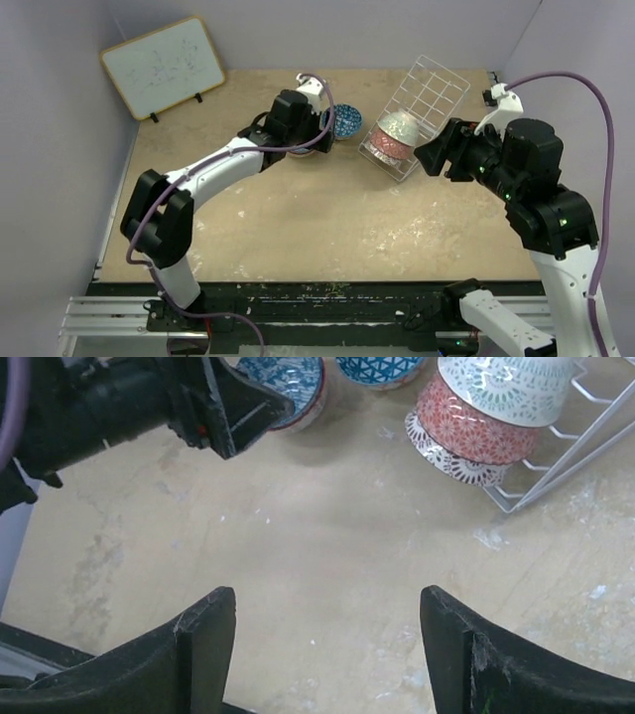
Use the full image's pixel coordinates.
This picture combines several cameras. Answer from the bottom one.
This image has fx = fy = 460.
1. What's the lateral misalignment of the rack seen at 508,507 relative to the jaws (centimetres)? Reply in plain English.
It comes to 18.5 centimetres right.
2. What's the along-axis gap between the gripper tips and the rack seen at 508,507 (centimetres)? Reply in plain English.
24.2 centimetres ahead.
